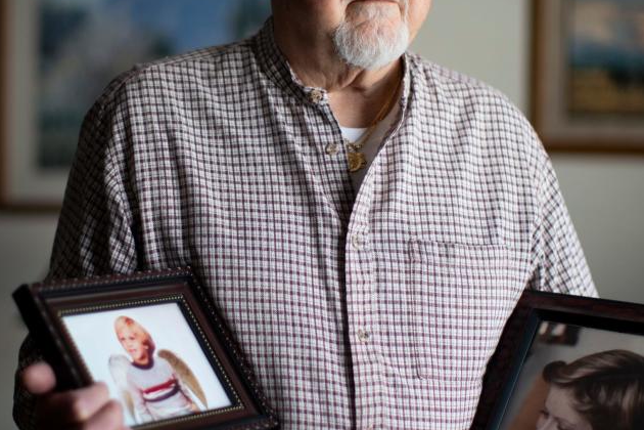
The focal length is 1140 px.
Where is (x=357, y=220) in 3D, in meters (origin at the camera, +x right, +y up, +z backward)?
(0.04, -0.01, -1.27)

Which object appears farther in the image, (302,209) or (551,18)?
(551,18)

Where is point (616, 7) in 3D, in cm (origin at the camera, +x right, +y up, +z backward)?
(84, 59, -323)

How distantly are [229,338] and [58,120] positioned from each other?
253cm

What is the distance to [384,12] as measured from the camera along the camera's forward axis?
1.30 meters

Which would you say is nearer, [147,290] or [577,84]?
[147,290]

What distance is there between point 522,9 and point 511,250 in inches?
81.7

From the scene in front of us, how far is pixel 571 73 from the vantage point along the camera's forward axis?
3.27 meters

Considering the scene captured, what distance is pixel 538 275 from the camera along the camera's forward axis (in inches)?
55.3

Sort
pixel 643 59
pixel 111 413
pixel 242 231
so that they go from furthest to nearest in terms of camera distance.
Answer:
1. pixel 643 59
2. pixel 242 231
3. pixel 111 413

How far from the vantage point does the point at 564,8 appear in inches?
128

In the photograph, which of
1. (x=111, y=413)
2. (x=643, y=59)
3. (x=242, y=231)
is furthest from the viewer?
(x=643, y=59)

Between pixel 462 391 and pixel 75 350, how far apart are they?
0.45m

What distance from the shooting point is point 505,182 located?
1380mm

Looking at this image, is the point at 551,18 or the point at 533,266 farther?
the point at 551,18

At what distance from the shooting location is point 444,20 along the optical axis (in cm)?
333

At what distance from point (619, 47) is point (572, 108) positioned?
21 centimetres

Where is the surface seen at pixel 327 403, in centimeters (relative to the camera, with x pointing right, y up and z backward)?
(1, -20, -122)

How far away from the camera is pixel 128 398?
111 cm

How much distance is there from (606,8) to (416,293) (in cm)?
218

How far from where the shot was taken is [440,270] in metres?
1.29

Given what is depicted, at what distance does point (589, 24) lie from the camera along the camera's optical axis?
10.7 ft

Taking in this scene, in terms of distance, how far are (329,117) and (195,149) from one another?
160mm
